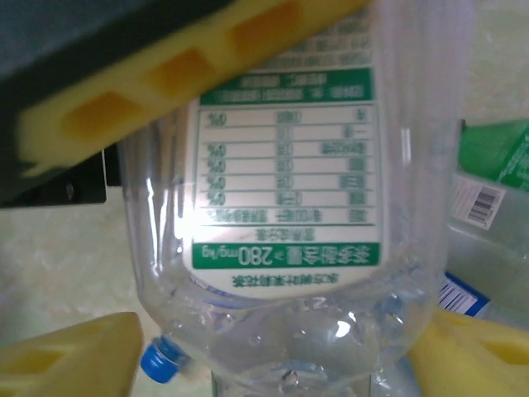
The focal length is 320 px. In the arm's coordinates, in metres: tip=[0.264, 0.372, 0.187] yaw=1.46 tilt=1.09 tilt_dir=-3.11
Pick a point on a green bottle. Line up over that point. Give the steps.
Green bottle: at (494, 149)
Going straight down, the gripper lands at: (341, 388)
Error right in the picture ≈ 0.138 m
Error up in the picture ≈ 0.137 m
Picture right, in the arm's axes = (cos(yaw), sin(yaw)) = (cos(1.46), sin(1.46)) = (0.111, 0.994)
Picture up, in the arm's axes = (-sin(yaw), cos(yaw)) = (-0.994, 0.111)
Move = error right * picture right + error up * picture up = 0.138 * (0.111, 0.994) + 0.137 * (-0.994, 0.111) = (-0.121, 0.152) m
Target = tip + move = (0.264, 0.372) + (-0.121, 0.152) = (0.143, 0.524) m
Distance to move = sqrt((-0.121)^2 + 0.152^2) = 0.194 m
Lined up before the move (within 0.02 m)? 0.194 >= 0.02, so no
